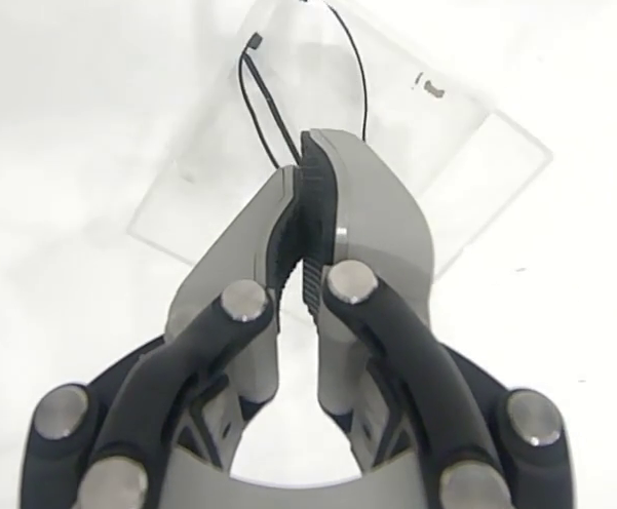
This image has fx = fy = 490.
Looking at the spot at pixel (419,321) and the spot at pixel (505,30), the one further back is the spot at pixel (505,30).
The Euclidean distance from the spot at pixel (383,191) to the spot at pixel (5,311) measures 19.8 centimeters.
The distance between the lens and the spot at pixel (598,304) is 22.5 centimeters.
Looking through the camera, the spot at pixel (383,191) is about 10.7 centimeters away.
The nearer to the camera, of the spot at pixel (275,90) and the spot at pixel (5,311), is the spot at pixel (275,90).
